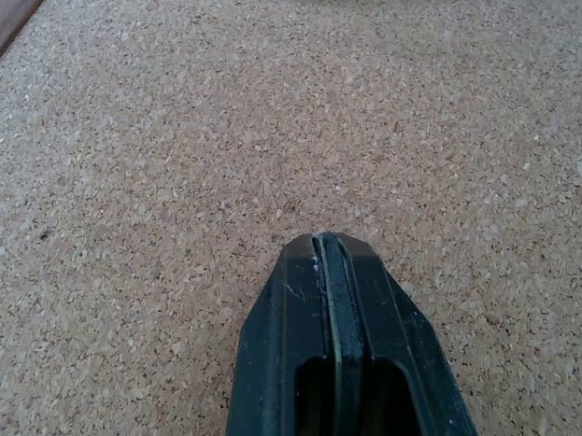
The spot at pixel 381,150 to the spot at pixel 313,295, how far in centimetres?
6.6
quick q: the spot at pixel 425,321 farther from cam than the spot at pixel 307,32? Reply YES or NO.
NO
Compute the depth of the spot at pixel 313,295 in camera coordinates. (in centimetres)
7.0
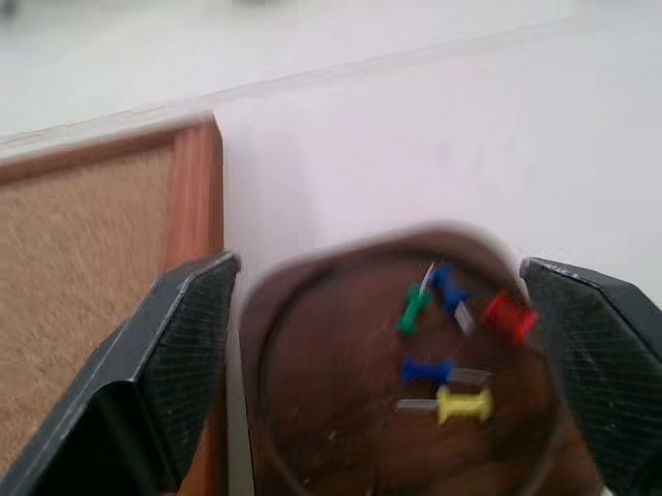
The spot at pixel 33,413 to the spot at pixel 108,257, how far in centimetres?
5.8
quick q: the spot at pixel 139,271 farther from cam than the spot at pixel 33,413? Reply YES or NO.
YES
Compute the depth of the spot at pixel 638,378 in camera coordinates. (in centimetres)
6.2
